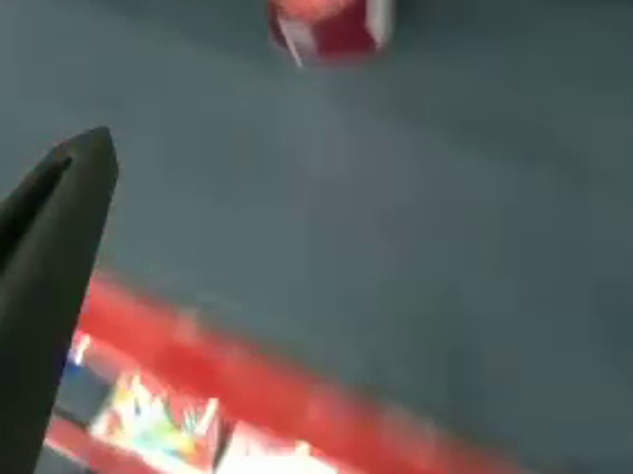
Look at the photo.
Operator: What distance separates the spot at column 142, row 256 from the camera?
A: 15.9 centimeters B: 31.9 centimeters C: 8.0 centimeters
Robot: B: 31.9 centimeters
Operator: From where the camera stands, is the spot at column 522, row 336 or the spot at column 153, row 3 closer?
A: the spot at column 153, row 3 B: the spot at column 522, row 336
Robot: B: the spot at column 522, row 336
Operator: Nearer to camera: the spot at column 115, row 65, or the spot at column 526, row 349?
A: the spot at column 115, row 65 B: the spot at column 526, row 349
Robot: B: the spot at column 526, row 349
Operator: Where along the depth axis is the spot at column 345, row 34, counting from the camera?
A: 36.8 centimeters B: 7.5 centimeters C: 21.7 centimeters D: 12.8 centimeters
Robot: A: 36.8 centimeters
